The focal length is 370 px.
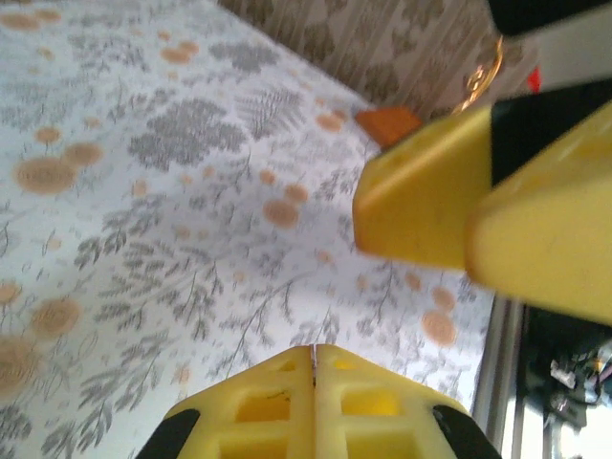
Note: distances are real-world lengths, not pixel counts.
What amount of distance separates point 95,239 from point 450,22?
588 millimetres

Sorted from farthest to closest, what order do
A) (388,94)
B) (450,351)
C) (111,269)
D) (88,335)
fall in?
(388,94)
(450,351)
(111,269)
(88,335)

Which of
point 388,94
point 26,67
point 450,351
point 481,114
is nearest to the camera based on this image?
point 481,114

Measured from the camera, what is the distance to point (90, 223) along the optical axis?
1.039 feet

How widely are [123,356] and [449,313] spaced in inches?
12.37

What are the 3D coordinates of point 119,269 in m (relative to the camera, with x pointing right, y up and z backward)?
(-0.154, -0.032, -0.300)

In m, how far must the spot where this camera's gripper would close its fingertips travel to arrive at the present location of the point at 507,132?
0.097

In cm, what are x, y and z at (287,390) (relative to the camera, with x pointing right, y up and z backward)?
(-0.4, -3.1, -7.1)

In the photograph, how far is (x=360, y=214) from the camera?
9.7cm

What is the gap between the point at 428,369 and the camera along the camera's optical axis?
344 millimetres

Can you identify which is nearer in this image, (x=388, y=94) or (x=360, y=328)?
(x=360, y=328)

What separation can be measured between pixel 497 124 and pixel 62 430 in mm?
281

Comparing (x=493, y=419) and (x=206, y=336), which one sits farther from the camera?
(x=493, y=419)

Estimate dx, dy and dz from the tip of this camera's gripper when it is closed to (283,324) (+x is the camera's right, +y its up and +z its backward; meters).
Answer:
(-0.024, -0.047, -0.227)

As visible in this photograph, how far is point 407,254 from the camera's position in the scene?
105 millimetres

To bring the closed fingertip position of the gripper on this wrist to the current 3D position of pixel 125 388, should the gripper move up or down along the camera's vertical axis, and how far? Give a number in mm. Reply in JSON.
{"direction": "down", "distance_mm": 72}

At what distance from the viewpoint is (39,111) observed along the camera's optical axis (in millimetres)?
374

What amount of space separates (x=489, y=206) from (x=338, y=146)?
0.477m

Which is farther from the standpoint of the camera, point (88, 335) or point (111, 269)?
point (111, 269)

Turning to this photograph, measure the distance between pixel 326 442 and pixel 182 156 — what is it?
1.295 ft

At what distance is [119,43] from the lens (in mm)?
500

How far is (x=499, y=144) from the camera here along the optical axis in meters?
0.121

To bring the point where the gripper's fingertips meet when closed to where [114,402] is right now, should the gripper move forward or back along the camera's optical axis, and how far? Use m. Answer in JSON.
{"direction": "forward", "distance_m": 0.148}

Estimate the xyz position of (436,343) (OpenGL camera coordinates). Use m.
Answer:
(0.125, -0.112, -0.366)

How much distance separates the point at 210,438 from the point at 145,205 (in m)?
0.327

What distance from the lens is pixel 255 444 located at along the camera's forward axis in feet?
0.196

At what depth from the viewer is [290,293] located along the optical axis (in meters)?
0.344
